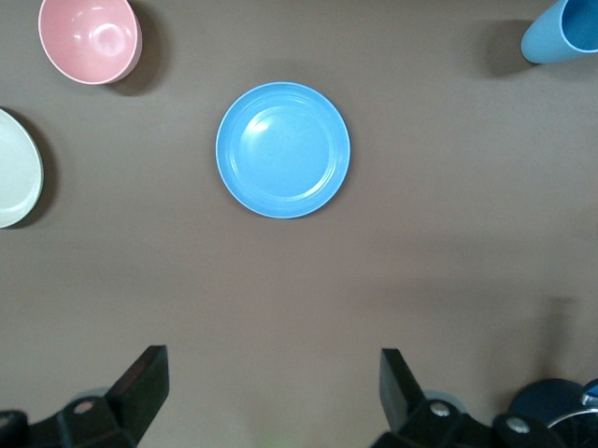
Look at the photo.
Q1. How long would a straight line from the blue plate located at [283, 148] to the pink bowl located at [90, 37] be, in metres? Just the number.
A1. 0.325

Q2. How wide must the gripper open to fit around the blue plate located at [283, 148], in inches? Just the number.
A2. 7.9

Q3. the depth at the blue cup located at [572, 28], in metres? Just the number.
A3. 0.479

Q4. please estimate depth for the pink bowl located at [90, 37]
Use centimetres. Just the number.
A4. 52.4

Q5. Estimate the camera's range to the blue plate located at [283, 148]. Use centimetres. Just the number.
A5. 55.0

